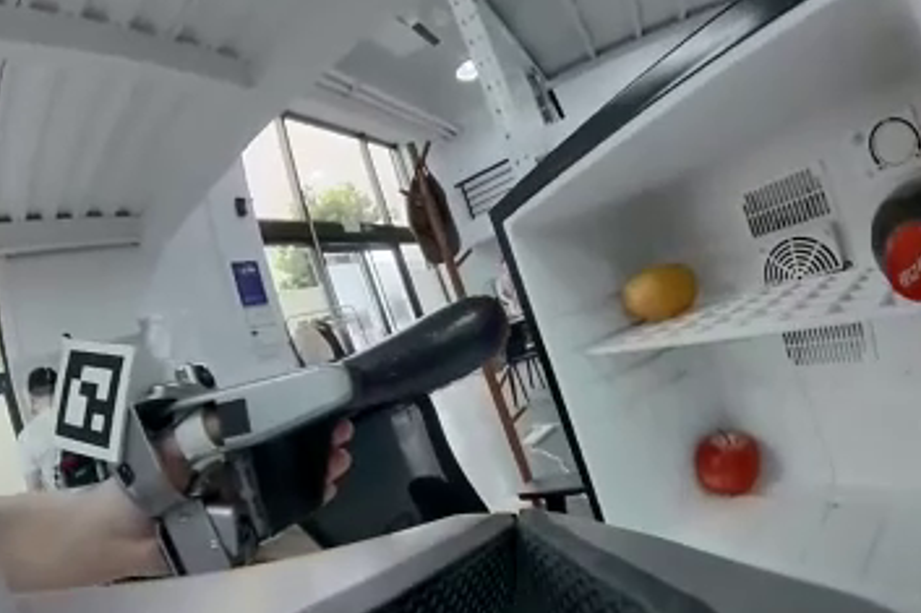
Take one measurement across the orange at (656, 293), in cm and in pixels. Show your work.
Actual span: about 7.9 cm
Edge pixels: (622, 293), (695, 293)
Span in the image = 695 - 622 = 73 px
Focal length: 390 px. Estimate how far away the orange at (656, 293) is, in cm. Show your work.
Distance = focal length * actual span / span in the image = 390 * 7.9 / 73 = 42.2 cm
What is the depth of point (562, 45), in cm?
108.1
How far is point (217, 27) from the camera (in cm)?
134.2
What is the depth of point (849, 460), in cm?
34.4
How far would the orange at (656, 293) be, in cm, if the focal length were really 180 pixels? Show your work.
Distance = focal length * actual span / span in the image = 180 * 7.9 / 73 = 19.5 cm
